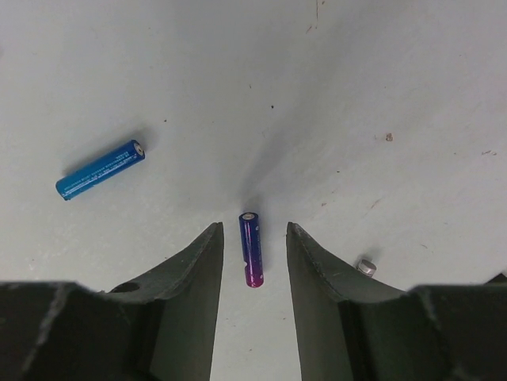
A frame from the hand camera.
The dark blue battery located at (x=249, y=220) sits 1.4 cm from the gripper's fingertips.
